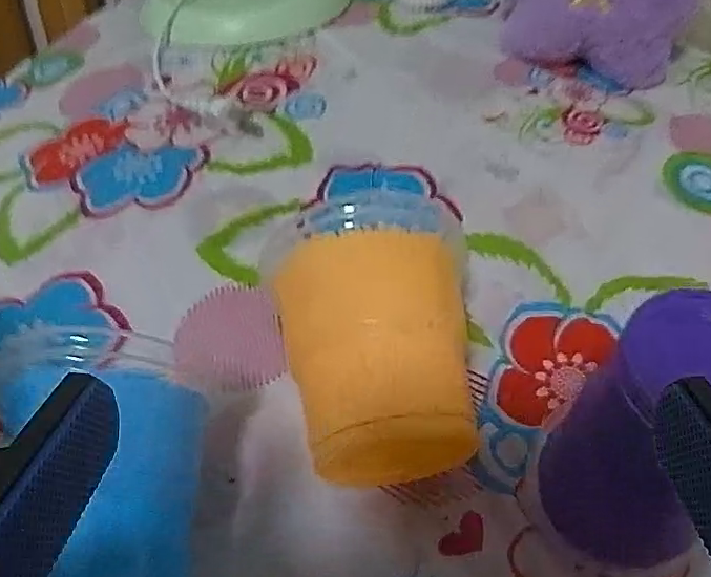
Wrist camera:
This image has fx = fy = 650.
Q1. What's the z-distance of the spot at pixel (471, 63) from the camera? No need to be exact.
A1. Its depth is about 42 cm.

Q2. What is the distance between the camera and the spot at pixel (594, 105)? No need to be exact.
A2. Depth: 38 cm.

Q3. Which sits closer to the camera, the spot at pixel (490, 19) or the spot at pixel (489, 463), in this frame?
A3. The spot at pixel (489, 463) is the nearer one.

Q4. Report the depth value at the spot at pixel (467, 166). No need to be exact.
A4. I'd estimate 34 cm.

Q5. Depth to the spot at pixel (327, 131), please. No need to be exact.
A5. I'd say 36 cm.

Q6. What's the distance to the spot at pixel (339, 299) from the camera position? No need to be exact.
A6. I'd estimate 21 cm.

